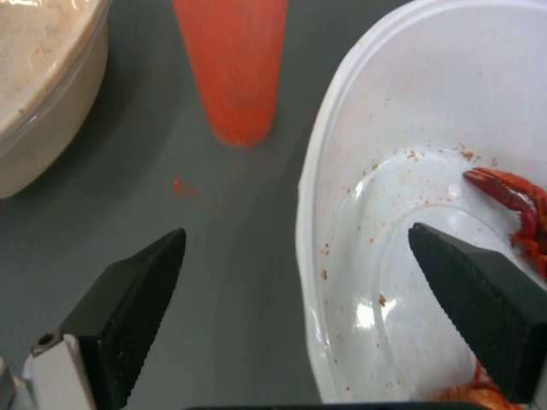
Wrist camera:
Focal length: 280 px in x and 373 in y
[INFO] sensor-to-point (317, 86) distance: 0.24 meters
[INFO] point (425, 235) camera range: 0.11 meters
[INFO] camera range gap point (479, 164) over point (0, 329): 0.04 meters
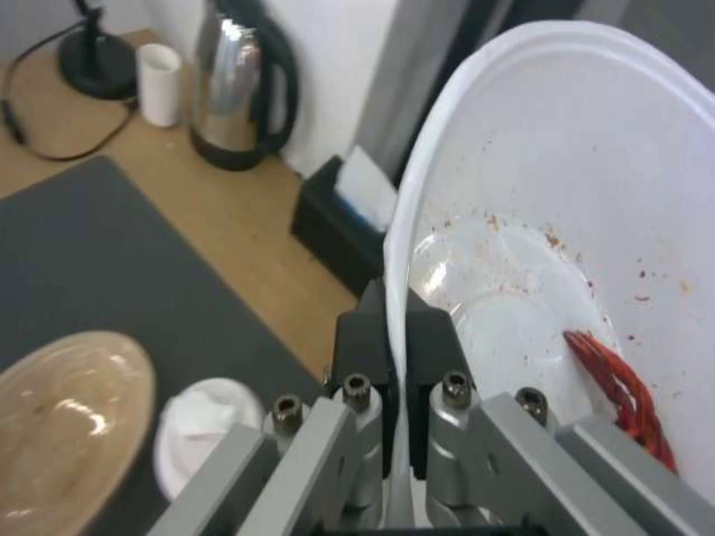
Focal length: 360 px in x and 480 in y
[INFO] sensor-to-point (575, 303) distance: 0.19 meters
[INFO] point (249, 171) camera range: 0.76 meters
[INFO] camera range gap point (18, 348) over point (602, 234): 0.26 meters
